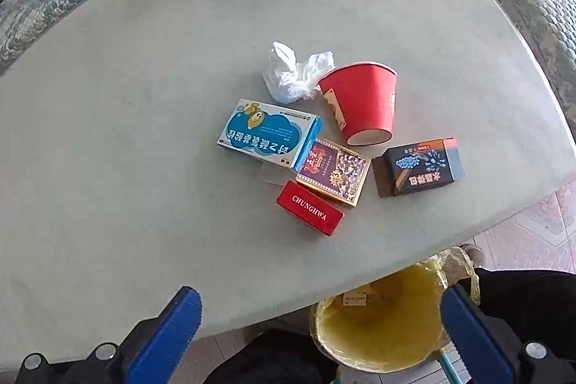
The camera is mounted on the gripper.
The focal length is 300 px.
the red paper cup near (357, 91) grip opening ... 74 mm
